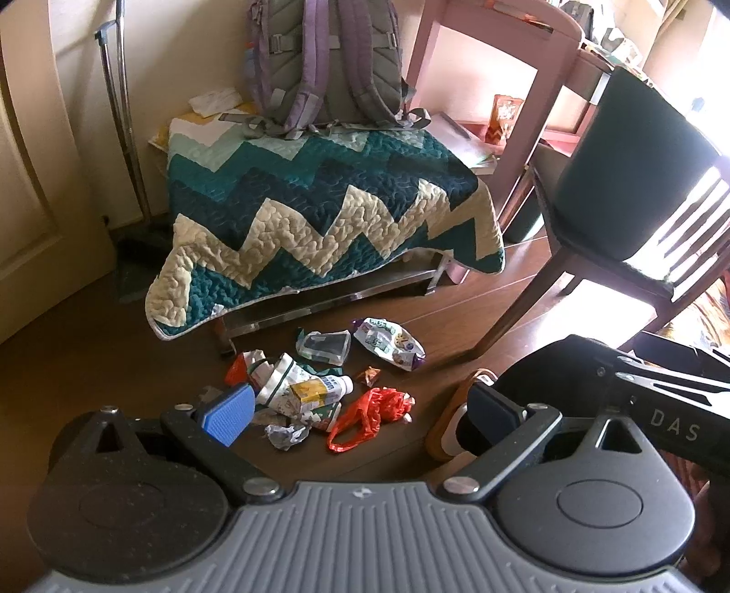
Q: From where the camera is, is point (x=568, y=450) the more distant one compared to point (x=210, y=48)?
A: No
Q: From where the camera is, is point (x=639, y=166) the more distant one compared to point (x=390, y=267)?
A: No
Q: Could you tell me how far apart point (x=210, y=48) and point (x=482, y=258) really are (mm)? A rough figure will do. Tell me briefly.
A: I get 865 mm.
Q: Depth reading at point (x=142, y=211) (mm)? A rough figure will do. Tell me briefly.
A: I'd estimate 795 mm.
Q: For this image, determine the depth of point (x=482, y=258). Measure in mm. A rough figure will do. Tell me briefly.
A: Somewhere near 812 mm.
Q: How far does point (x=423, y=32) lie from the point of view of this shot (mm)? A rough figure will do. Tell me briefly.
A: Depth: 742 mm.
